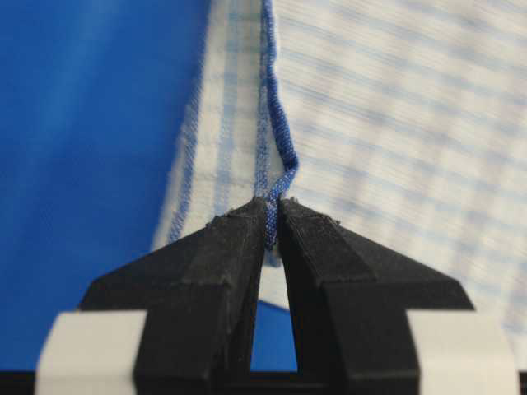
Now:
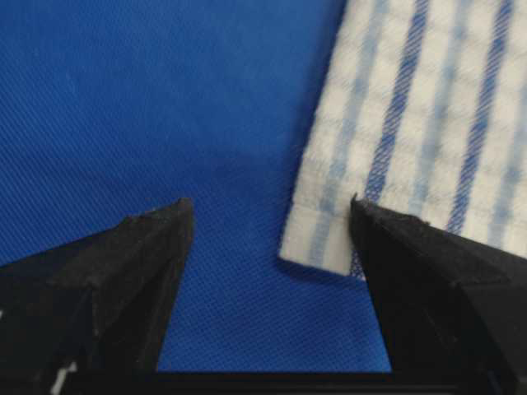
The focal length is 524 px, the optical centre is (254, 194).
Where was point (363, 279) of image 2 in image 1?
hidden
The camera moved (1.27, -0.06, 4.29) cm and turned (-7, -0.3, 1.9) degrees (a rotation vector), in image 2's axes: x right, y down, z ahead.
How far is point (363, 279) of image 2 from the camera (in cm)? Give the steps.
Same point in image 1: hidden, so can't triangulate
Depth by eye ≈ 17.1 cm
